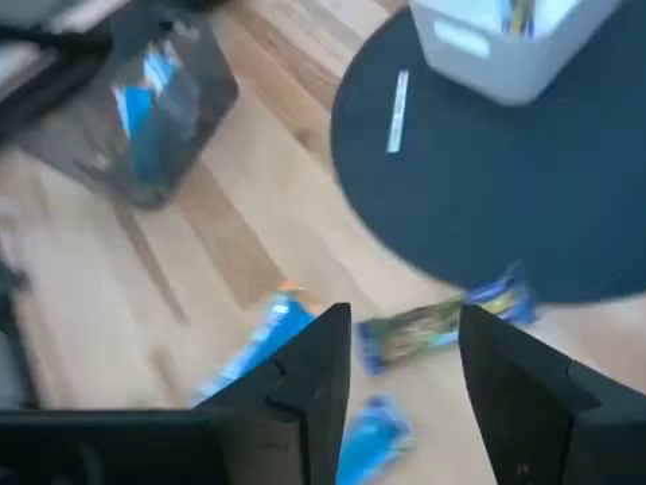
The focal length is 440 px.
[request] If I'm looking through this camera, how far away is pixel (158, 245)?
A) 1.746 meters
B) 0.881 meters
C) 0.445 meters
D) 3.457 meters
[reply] C)
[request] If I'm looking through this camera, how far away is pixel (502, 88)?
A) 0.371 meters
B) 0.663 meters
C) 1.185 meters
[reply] A)
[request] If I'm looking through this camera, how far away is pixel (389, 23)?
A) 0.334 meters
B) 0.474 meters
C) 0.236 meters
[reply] B)
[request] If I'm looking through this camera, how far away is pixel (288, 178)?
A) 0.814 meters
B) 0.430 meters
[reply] B)
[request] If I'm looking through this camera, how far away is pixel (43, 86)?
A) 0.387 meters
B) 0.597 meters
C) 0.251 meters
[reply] B)
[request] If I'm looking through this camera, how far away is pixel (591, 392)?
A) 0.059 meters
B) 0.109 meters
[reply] A)
